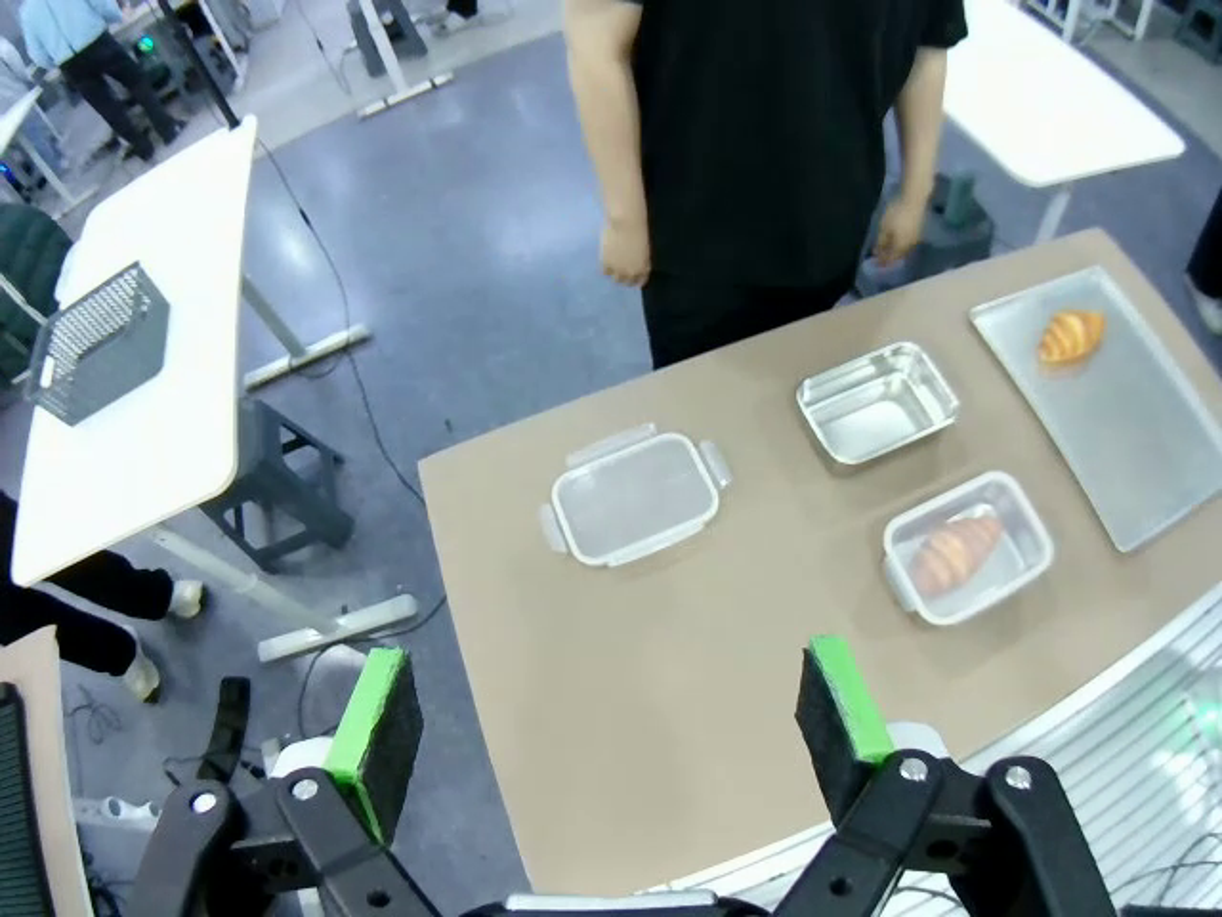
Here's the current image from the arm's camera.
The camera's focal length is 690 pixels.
Would the croissant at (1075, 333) appear on the right or left if this photo were shown mirrored?
A) right B) left
B
If a list named the croissant as the bulky one and the translucent plastic lid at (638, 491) as the compact one, would the list contain an error?
A) no B) yes
B
If the translucent plastic lid were pushed toward the right edge of the photo, would it get horizontally farther from the croissant?
A) yes B) no
B
If rows were numbered upward starting from the bottom edge, which of the croissant or the translucent plastic lid would be in a lower-numbered row?
A) the croissant B) the translucent plastic lid
B
In a smallest-to-largest lineup, would putting the croissant after the translucent plastic lid be a mistake?
A) yes B) no
A
Turn the image a quarter turn counterclockwise. Which of the translucent plastic lid or the croissant would then be further right?
A) the translucent plastic lid B) the croissant
A
